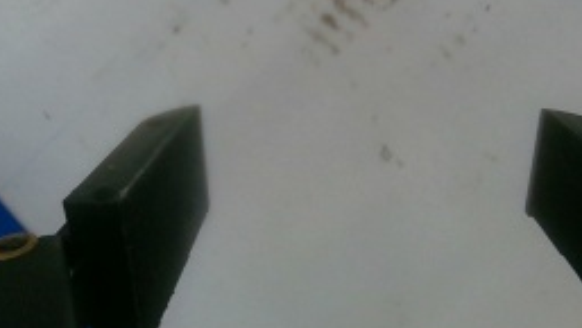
Operator: Find the depth of the spot at (107, 100). No need to be exact.
Robot: 29 centimetres
Operator: How far is the spot at (488, 30) from me, looking through this camera? No need to be exact.
Robot: 26 centimetres
Operator: Which is closer to the camera if you compare the spot at (481, 150) and the spot at (567, 229)?
Robot: the spot at (567, 229)
Operator: How far back from the lens is the spot at (465, 53)? No need to be exact.
Robot: 26 centimetres
Operator: For this image, determine the depth of the spot at (358, 68). No need to be exact.
Robot: 27 centimetres
Operator: How far is the spot at (481, 150) away from the spot at (107, 100)? No need to be exact.
Robot: 22 centimetres
